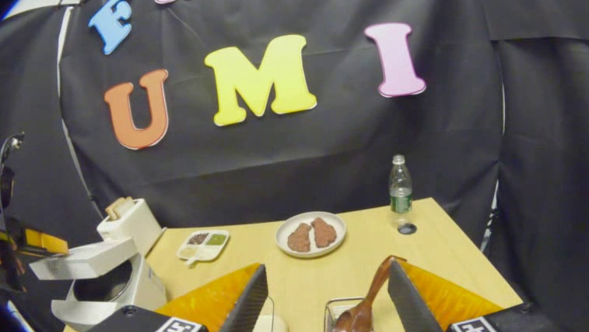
the wooden spoon at (362, 309) distance from lens: 311 mm.
depth at the bottle at (400, 190): 601 mm.
depth reading for the divided tray at (203, 245): 724 mm.
pixel (278, 230) depth value: 722 mm.
more distant of pixel (296, 305) / pixel (475, 231): Pixel (475, 231).
viewer distance to pixel (247, 113): 835 mm.
depth of pixel (217, 269): 612 mm.
camera depth of pixel (504, 57): 621 mm.
